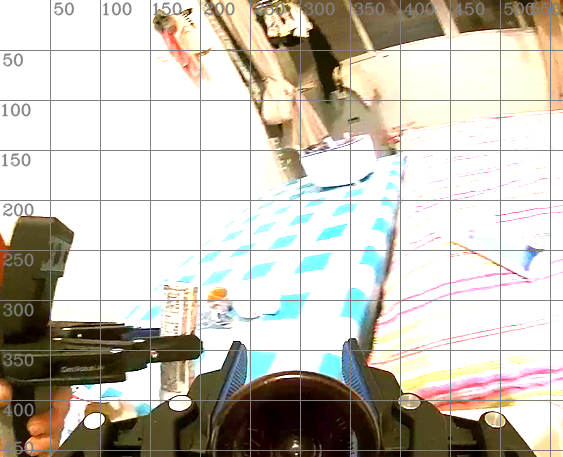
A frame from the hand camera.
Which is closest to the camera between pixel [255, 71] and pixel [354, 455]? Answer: pixel [354, 455]
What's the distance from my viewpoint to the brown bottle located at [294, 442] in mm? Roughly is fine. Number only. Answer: 69
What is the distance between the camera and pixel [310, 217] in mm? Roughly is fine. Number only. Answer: 692
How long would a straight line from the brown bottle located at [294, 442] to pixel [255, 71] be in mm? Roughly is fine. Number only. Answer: 1978
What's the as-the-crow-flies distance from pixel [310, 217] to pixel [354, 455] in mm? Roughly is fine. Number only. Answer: 640
